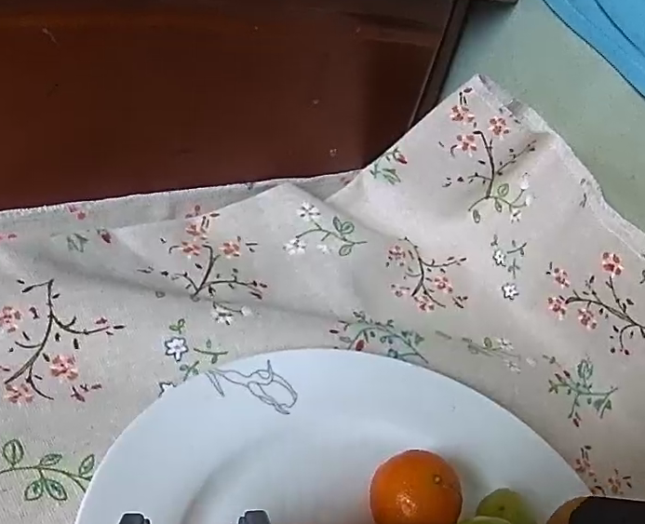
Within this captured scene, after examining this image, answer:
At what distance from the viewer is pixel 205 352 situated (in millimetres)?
263

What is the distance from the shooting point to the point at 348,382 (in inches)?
10.45

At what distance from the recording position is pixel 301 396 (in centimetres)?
25.4

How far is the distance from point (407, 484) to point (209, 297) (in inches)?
4.95

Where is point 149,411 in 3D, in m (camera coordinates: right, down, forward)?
(-0.057, 0.049, 0.221)

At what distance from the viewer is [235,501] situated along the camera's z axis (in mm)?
214

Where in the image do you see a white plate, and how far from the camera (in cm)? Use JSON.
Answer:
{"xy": [289, 409], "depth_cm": 24.9}

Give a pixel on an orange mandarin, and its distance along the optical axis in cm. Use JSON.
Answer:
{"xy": [415, 494], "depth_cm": 21.4}

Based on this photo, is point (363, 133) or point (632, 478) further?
point (363, 133)

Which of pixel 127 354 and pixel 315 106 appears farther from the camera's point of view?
pixel 315 106

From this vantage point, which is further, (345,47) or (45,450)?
(345,47)

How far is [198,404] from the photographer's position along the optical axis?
9.14 inches

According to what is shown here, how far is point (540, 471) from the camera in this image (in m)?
0.260

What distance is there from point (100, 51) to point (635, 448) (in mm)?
301

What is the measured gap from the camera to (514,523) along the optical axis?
21.8cm

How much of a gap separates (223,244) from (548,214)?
0.533ft

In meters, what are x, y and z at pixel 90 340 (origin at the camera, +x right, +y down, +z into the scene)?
(-0.087, 0.029, 0.250)

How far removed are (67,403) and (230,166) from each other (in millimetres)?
157

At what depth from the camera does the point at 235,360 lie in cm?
25.2
